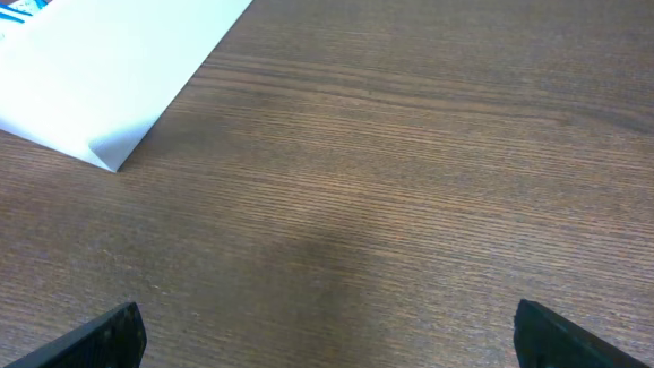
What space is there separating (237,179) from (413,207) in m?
0.10

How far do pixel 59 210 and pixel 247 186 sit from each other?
113 mm

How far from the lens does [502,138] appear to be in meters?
0.23

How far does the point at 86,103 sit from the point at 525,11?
12.23 inches

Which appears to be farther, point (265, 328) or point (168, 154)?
point (168, 154)

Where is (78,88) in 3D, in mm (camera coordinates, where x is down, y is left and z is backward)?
(-48, 126, -183)

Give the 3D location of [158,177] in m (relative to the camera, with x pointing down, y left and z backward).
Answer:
(-0.004, 0.103, -0.223)

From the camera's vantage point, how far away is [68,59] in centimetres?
17.3

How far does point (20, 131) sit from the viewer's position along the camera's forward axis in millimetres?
232

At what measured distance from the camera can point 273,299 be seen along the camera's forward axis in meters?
0.18

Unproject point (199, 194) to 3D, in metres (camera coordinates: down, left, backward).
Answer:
(0.006, 0.075, -0.215)

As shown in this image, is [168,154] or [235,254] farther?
[168,154]

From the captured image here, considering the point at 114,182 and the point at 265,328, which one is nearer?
the point at 265,328

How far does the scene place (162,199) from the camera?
215 mm

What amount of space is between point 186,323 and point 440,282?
0.419 feet

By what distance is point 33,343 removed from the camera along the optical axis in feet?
0.58

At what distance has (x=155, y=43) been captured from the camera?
0.22 meters

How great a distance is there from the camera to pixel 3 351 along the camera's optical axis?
0.17 meters

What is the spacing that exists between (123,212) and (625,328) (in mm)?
264

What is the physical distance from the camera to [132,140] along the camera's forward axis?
0.753 feet

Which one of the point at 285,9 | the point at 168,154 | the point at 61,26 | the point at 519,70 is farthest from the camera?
the point at 285,9

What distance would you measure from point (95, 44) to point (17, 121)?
79mm

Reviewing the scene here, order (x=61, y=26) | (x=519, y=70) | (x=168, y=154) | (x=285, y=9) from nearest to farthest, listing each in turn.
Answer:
(x=61, y=26) < (x=168, y=154) < (x=519, y=70) < (x=285, y=9)
